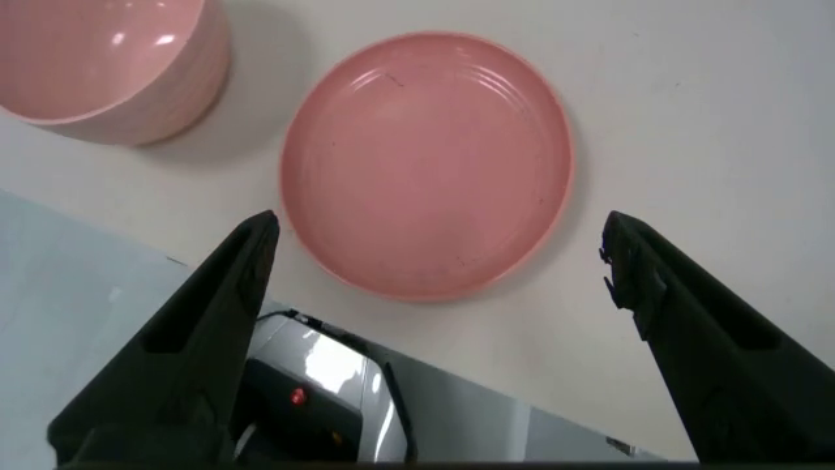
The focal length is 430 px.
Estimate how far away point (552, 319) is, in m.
0.220
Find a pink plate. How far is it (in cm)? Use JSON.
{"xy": [427, 161], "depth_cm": 25.8}
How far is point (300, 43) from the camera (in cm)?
30.3
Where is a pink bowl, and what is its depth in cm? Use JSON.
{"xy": [114, 64], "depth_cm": 31.9}
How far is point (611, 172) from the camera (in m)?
0.241
